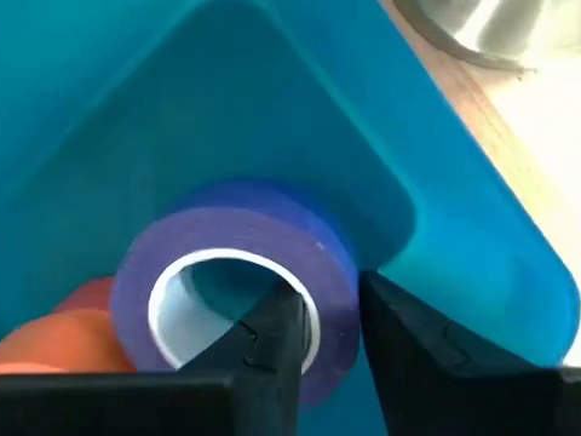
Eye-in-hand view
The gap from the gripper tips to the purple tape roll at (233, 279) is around 4.0 cm.
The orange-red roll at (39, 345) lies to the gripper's left.
